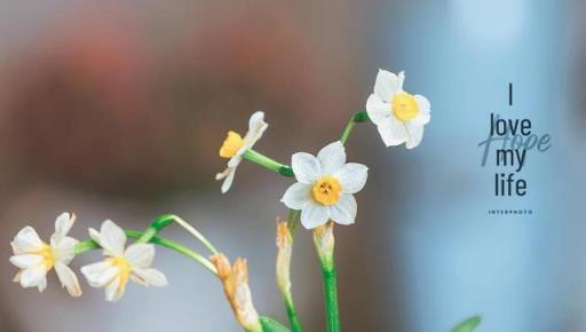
Q1. camera to the green stem located at (153, 240) distance pls
Answer in cm.
A1. 38.8 cm

Q2. camera to the flower cluster located at (331, 164) distance pls
Answer in cm.
A2. 38.5 cm

Q3. camera to the white flower petal located at (100, 274) distance pls
Answer in cm.
A3. 37.4 cm

